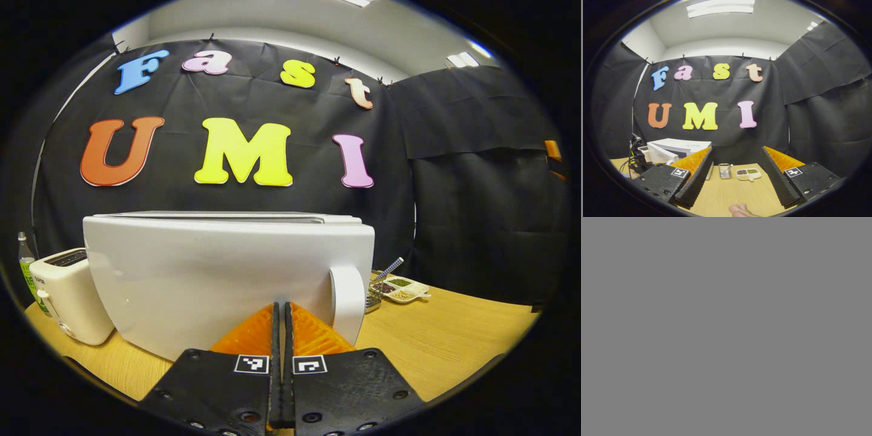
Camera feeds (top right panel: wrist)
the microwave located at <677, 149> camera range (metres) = 0.48
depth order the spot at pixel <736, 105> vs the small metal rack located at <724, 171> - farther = spot at pixel <736, 105>
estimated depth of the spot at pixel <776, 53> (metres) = 1.25
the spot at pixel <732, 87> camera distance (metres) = 1.05
